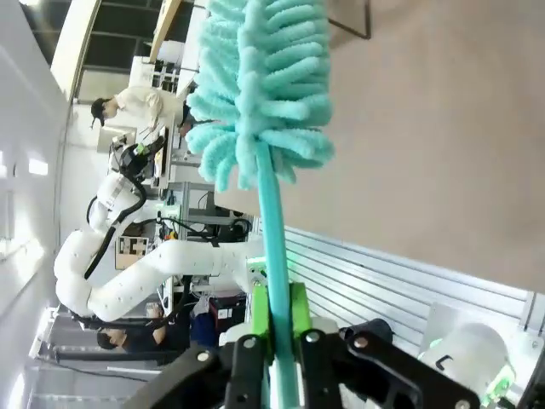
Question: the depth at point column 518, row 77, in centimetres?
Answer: I'd say 24.8 centimetres.

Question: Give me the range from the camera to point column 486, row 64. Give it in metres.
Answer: 0.290 metres from the camera.

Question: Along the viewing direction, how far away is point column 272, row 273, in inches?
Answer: 5.4 inches or so.

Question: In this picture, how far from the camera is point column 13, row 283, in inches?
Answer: It's 120.5 inches away.

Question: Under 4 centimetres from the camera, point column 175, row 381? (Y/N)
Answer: N

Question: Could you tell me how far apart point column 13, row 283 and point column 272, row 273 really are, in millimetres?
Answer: 4553 millimetres or so.

